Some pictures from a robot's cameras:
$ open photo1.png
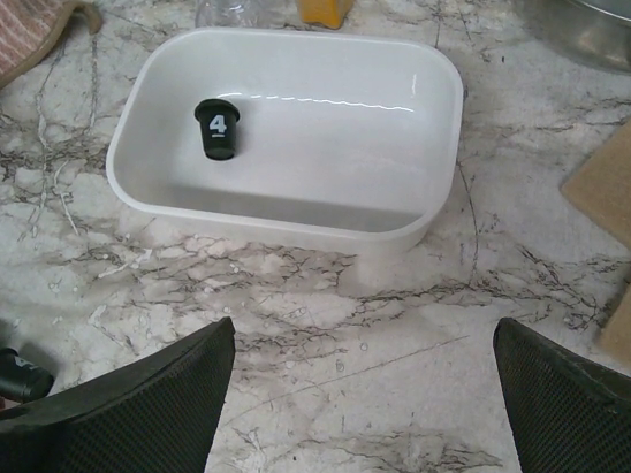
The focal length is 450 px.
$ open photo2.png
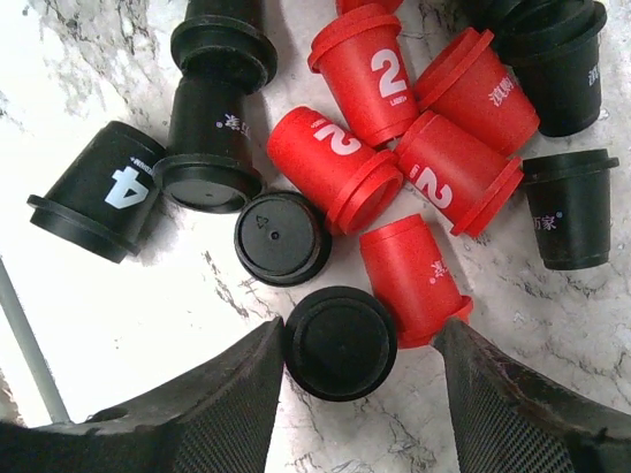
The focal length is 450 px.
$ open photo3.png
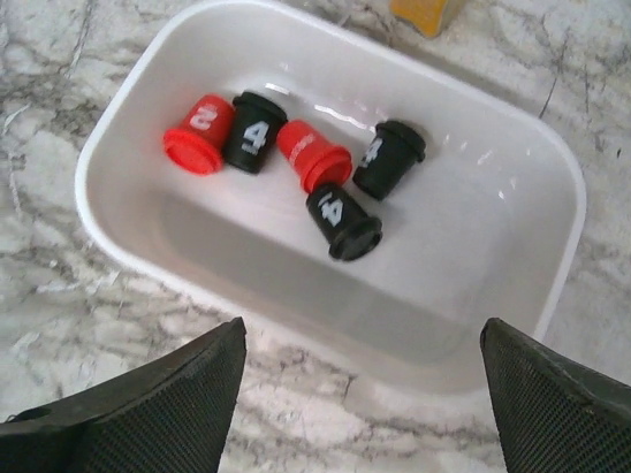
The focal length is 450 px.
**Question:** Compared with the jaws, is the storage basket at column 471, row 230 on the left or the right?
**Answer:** right

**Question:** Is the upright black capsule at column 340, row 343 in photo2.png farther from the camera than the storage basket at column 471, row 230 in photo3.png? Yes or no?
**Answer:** no

